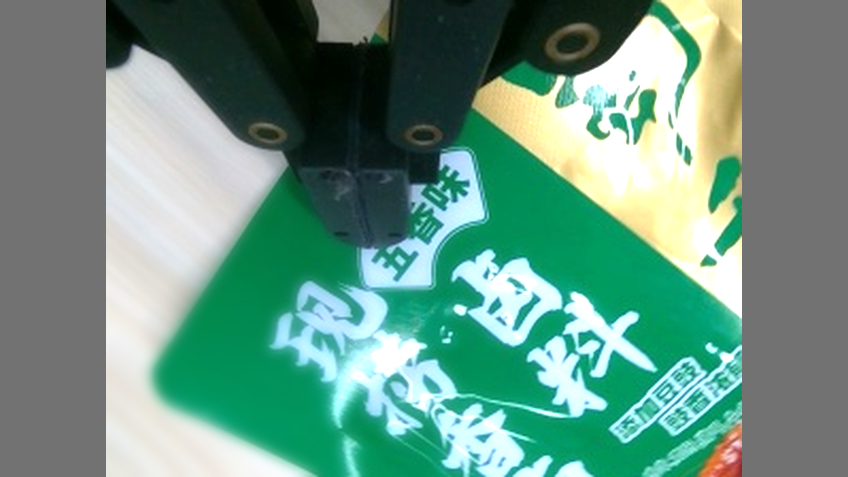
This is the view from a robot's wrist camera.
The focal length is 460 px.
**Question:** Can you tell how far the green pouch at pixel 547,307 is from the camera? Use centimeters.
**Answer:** 13.2 centimetres

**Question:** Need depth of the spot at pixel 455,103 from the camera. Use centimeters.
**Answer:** 6.4 centimetres

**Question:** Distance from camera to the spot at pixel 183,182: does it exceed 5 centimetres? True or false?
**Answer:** True

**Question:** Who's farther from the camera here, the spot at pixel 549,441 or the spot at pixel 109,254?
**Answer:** The spot at pixel 549,441

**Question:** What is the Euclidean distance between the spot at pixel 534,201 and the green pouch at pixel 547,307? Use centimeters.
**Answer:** 3.1 centimetres

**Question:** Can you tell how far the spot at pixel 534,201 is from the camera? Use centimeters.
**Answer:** 12.5 centimetres

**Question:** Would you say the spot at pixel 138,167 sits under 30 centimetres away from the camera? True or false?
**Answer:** True

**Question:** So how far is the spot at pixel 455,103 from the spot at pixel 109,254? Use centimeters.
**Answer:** 10.7 centimetres

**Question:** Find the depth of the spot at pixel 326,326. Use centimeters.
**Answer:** 13.2 centimetres

